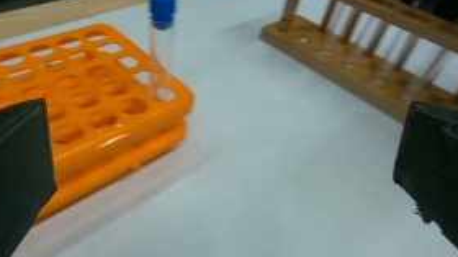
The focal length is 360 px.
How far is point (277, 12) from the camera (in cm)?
47.3
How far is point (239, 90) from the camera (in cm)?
33.2
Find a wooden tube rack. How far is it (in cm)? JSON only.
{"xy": [298, 36], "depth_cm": 39.8}
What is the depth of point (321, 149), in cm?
28.4
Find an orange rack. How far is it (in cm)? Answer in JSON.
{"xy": [80, 67], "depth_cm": 25.4}
